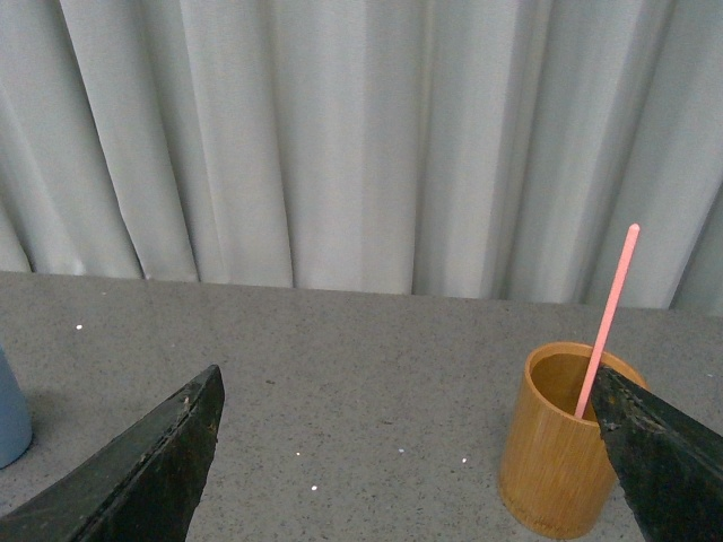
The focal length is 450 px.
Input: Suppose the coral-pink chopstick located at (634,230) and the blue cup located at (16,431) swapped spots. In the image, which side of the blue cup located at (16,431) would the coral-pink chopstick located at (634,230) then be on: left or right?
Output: left
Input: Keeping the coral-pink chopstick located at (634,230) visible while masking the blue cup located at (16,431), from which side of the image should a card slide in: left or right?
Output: left
